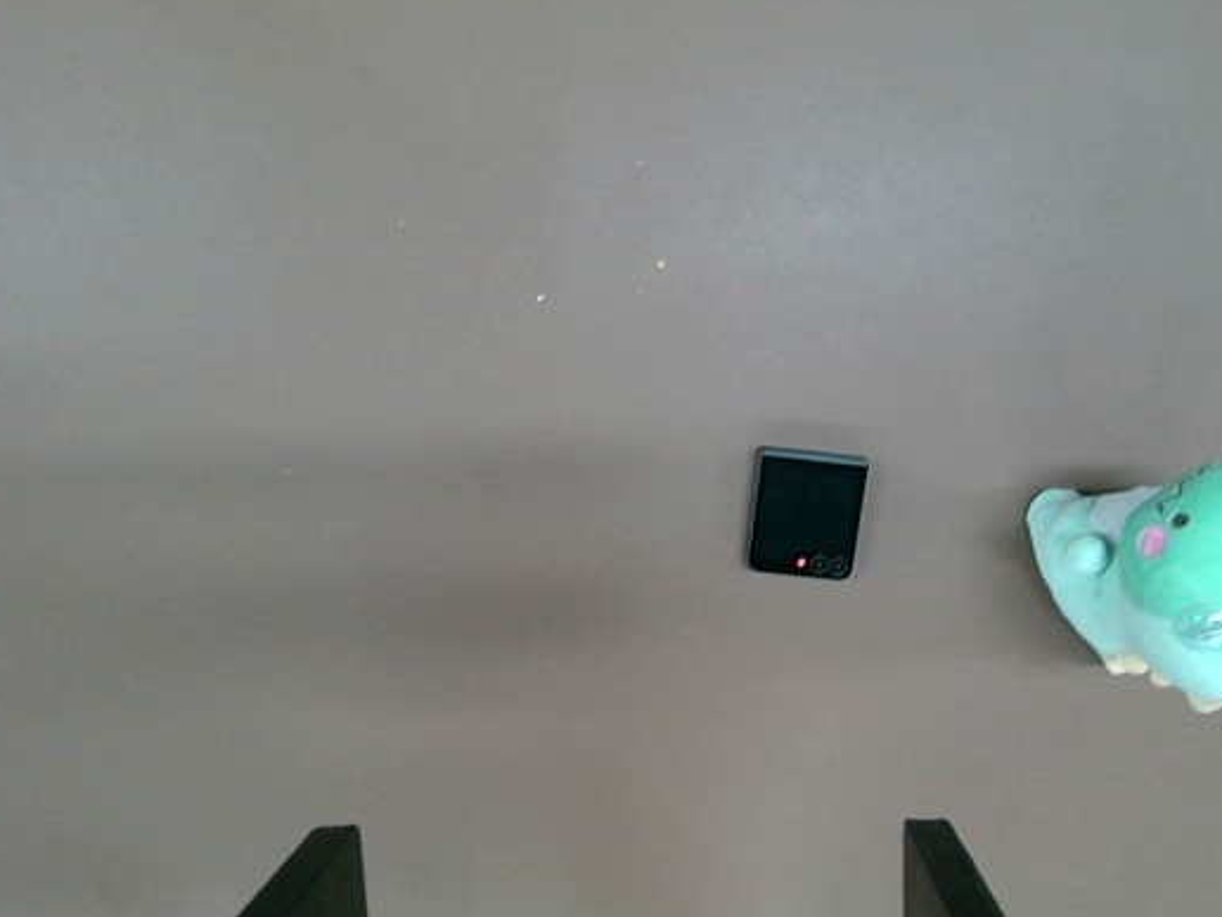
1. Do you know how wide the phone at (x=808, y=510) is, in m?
0.072 m
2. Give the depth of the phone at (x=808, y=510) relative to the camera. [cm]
60.7 cm
